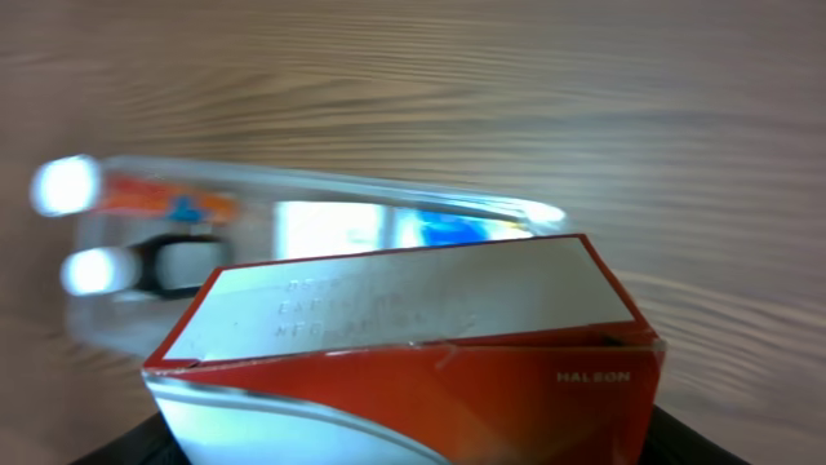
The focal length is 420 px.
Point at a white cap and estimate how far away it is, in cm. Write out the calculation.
Pixel: (67, 178)
Edge pixels: (60, 159), (71, 213)
Size in the image = sqrt((71 - 60)^2 + (213 - 159)^2) = 55 px
True size ≈ 3.3 cm
Depth = focal length * true size / size in the image = 420 * 3.3 / 55 = 25.2 cm
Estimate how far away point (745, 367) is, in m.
0.27
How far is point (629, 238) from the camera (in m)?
0.29
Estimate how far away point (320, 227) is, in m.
0.31
